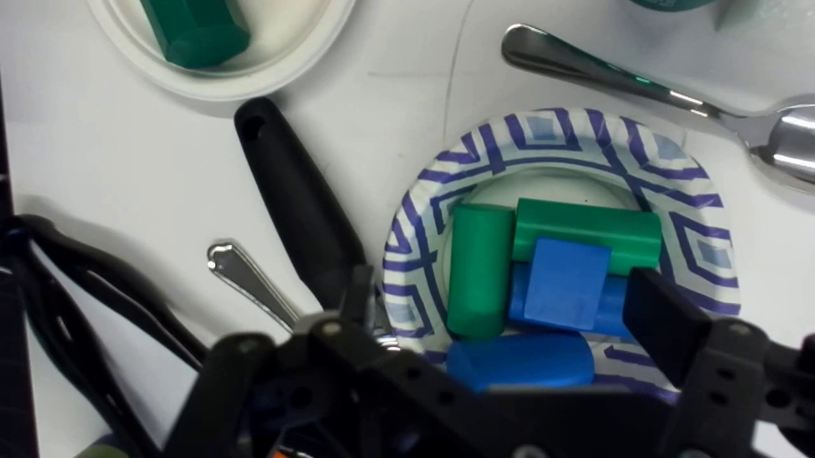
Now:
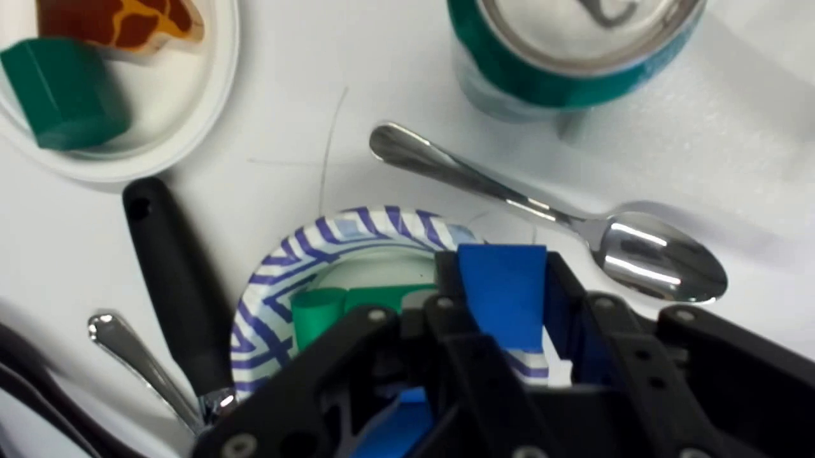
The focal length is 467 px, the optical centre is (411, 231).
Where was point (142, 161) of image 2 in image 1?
[261, 77]
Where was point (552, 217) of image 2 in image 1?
[706, 114]
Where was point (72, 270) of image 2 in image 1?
[188, 199]
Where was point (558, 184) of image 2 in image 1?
[713, 82]
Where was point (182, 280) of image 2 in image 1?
[308, 196]
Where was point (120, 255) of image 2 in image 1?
[237, 182]
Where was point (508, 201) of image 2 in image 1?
[655, 101]
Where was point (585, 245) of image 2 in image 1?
[744, 146]
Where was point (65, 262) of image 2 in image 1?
[181, 192]
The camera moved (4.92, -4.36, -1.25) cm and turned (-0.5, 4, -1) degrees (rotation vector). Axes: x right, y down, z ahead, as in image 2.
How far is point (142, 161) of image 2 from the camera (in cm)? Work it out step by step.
In image 1: (261, 77)
Lens distortion: small
Without the rotation = (261, 77) rotated by (0.5, -4, 1) degrees = (226, 66)
Parallax in y = 66 - 161 = -95 px
Pixels from centre = 66 - 231 = -165 px
Depth = (focal length * move down - pixels from centre * move ahead) / parallax = (467 * (-4.36) - (-165) * (-1.25)) / (-95) = (-2036.12 - 206.25) / (-95) = -2242.37 / (-95) = 23.6 cm
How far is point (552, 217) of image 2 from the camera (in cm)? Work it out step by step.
In image 1: (706, 114)
Lens distortion: small
Without the rotation = (706, 114) rotated by (0.5, -4, 1) degrees = (665, 119)
Parallax in x = 665 - 552 = 113 px
Pixels from centre = 665 - 411 = 254 px
Depth = (focal length * move right - pixels from centre * move ahead) / parallax = (467 * 4.92 - 254 * (-1.25)) / 113 = (2297.64 - (-317.5)) / 113 = 2615.14 / 113 = 23.1 cm
